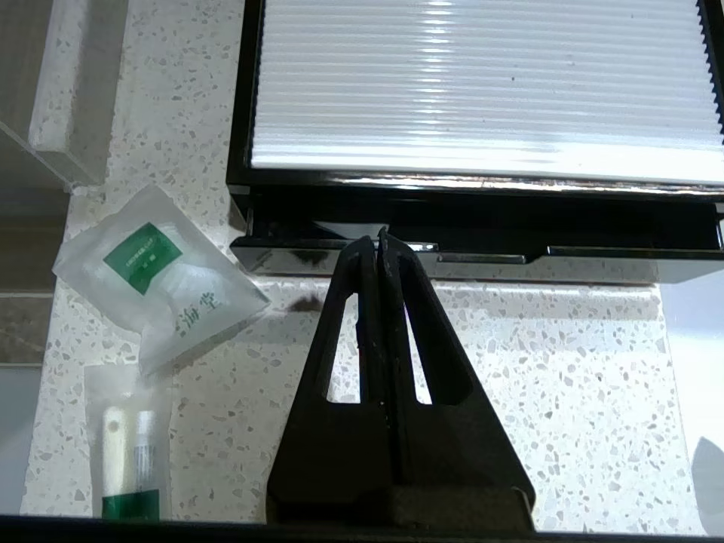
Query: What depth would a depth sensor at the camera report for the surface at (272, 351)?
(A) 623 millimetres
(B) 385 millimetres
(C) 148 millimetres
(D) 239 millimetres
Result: D
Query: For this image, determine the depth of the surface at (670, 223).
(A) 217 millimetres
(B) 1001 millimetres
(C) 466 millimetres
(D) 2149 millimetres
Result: A
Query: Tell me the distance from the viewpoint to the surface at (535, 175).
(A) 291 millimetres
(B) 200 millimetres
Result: B
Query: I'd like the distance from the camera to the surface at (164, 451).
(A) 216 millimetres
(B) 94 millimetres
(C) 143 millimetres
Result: A
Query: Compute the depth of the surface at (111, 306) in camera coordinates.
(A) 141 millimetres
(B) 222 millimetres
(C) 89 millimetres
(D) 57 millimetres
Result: B
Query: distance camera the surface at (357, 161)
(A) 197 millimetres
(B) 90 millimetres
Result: A
